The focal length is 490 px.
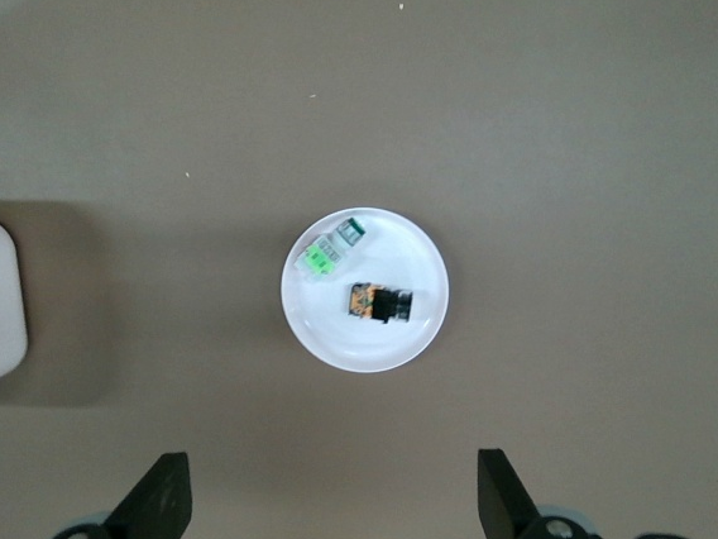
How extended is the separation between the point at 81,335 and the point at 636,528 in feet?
2.331

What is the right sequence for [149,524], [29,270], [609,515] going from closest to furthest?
[149,524] → [609,515] → [29,270]

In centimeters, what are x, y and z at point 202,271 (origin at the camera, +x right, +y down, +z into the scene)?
(-18.3, 0.2, 57.7)

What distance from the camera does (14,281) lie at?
583mm

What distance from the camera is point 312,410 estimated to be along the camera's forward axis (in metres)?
0.586

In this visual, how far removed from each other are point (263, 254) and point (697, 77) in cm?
49.3

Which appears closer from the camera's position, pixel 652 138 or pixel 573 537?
pixel 573 537

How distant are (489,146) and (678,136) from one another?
0.632ft

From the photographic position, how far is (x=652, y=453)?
1.800 feet

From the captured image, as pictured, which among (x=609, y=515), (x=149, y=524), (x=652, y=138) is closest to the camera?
(x=149, y=524)

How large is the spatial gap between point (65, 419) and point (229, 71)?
47.9 cm

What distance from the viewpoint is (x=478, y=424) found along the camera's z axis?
0.566m

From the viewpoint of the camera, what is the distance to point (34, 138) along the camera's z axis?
1.891 ft

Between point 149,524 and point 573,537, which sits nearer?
point 573,537

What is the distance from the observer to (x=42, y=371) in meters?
0.617

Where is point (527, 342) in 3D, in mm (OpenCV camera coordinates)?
(191, 82, 547)

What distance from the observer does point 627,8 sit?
0.491 metres

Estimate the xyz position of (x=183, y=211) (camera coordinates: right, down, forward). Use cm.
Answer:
(-20.3, -6.6, 57.0)

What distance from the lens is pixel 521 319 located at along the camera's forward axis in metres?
0.545

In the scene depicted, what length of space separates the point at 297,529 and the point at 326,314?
0.284m

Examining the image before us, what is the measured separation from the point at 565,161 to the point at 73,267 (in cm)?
58.1

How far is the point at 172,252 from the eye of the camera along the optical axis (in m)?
0.578

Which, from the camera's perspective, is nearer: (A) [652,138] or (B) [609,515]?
(A) [652,138]
